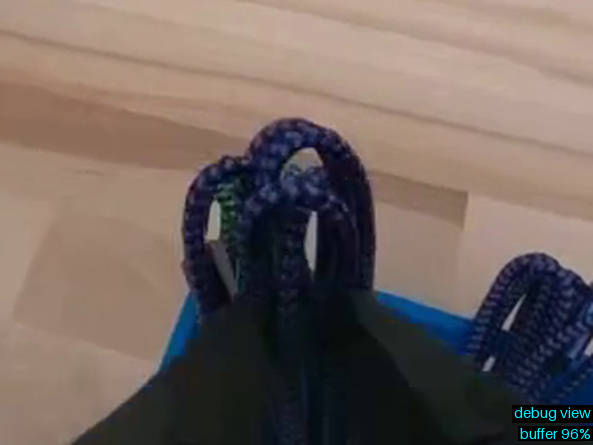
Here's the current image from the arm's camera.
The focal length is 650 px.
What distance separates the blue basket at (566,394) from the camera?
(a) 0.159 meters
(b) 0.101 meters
(a) 0.159 meters
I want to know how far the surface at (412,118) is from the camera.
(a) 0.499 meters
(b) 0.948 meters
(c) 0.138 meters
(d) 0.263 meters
(d) 0.263 meters
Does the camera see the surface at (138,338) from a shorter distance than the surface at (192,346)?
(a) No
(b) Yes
(a) No
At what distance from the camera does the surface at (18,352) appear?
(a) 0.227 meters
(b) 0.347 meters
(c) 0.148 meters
(a) 0.227 meters
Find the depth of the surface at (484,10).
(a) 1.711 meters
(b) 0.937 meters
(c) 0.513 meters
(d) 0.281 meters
(d) 0.281 meters
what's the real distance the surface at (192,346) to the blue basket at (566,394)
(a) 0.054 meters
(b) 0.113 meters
(b) 0.113 meters
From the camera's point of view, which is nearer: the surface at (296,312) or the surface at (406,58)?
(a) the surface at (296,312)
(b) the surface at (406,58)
(a) the surface at (296,312)
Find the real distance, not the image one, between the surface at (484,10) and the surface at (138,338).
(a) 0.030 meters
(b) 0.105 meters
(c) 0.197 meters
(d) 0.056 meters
(c) 0.197 meters
